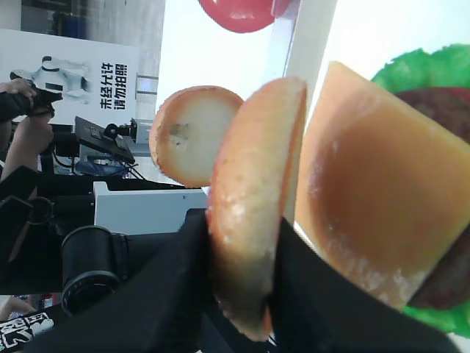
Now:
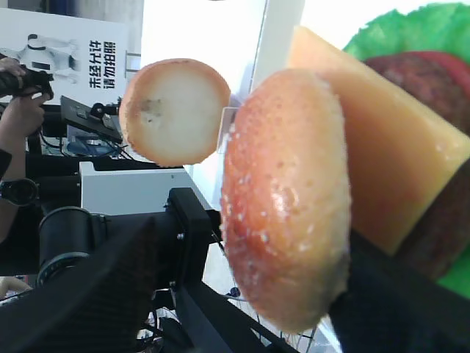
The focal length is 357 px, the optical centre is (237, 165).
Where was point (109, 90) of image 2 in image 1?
[119, 110]
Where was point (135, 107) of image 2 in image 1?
[164, 130]
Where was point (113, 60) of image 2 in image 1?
[124, 82]
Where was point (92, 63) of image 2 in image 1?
[104, 85]
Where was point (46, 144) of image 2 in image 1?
[58, 163]
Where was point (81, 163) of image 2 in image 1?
[95, 183]
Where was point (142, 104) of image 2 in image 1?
[171, 128]
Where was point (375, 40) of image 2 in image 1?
[401, 74]
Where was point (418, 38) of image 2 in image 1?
[444, 74]
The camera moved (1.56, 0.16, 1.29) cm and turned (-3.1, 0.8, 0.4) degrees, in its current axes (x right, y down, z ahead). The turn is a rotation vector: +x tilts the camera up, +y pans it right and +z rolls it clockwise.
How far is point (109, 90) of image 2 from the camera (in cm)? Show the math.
In image 1: (119, 110)
Lens distortion: small
Without the rotation = (119, 110) rotated by (3.1, -0.8, -0.4) degrees = (112, 91)
Shift in x = 112 − 109 = 3 px, too small to triangulate
Depth by eye ≈ 287.7 cm
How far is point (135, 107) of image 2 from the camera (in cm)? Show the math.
In image 1: (164, 130)
Lens distortion: small
Without the rotation = (164, 130) rotated by (3.1, -0.8, -0.4) degrees = (158, 111)
Shift in x = 158 − 135 = 23 px
Pixels from centre = 158 − 237 = -79 px
Depth = (focal length × move right − pixels from centre × move ahead) ÷ shift = (357 × 1.56 − (-79) × 1.29) ÷ 23 = (556.92 − (-101.91)) ÷ 23 = 658.83 ÷ 23 = 28.6 cm
